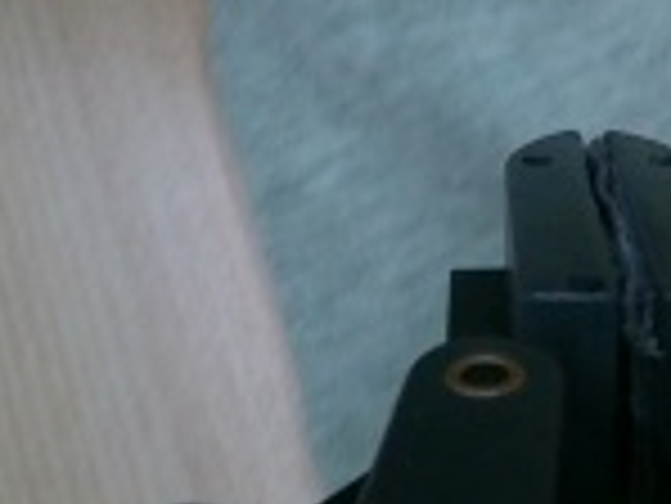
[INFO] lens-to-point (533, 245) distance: 7 centimetres
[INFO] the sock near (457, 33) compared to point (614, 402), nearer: point (614, 402)
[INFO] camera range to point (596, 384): 6 centimetres
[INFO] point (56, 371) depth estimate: 14 centimetres
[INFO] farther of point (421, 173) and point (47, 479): point (47, 479)
